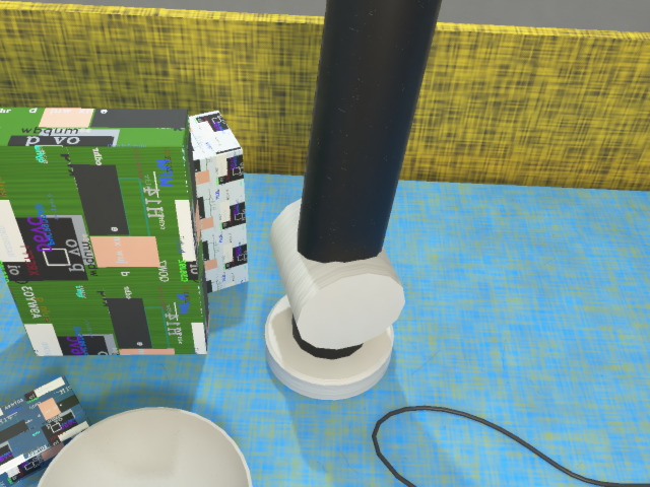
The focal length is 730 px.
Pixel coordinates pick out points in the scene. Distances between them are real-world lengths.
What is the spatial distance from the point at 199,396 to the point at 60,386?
13.9cm

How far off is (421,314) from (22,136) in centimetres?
47.5

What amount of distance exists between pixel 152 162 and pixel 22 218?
13.7 cm

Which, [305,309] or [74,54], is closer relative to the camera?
[305,309]

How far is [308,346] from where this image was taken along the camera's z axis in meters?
0.76

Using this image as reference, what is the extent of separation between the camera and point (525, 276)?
0.91 meters

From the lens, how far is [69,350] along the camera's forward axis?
0.78 meters

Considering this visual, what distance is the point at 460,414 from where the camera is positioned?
2.482 ft

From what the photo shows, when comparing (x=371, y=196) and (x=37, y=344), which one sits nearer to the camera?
(x=371, y=196)

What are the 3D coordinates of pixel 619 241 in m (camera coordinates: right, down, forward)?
(0.386, -0.002, 0.957)

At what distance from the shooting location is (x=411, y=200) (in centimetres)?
99.8

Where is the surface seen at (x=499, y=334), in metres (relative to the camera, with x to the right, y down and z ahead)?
(0.200, 0.104, 0.839)

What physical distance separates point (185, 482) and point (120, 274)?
8.15 inches

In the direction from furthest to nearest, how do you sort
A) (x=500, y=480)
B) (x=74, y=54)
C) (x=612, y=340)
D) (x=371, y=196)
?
(x=74, y=54) → (x=612, y=340) → (x=500, y=480) → (x=371, y=196)

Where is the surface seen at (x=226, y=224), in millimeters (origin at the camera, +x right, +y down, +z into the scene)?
(-107, -21, 800)

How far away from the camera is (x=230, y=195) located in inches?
30.44

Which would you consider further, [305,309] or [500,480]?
[500,480]

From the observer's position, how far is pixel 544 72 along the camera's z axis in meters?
0.96

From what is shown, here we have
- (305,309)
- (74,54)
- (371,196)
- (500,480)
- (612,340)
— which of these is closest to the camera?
(371,196)

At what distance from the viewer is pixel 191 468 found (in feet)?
2.27

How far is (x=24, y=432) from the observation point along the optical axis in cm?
69.3

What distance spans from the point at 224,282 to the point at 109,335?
152 millimetres

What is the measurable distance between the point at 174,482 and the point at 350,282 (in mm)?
255
